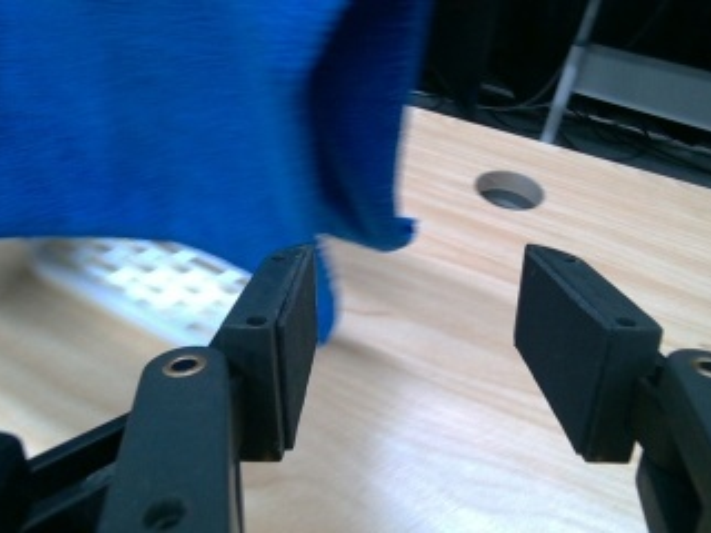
In this picture, how far from the camera is the point at (621, 32), in inches? -> 60.5 inches.
how far away is the point at (369, 454) from the camera in this shot
(Unit: inches) -> 7.9 inches.
What is the depth value of the point at (441, 256), in inches? -> 11.4 inches.
Need depth of the point at (281, 496) from the camera. (Unit: inches) -> 7.4 inches.
Camera-to-point at (649, 212) range, in inches? -> 13.0 inches.
